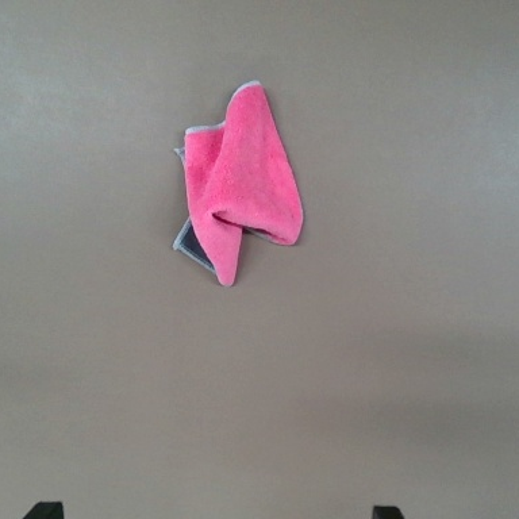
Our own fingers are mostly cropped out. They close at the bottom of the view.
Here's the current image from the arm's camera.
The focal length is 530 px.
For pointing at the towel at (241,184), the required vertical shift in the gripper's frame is up.
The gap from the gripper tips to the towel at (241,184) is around 39.5 cm.
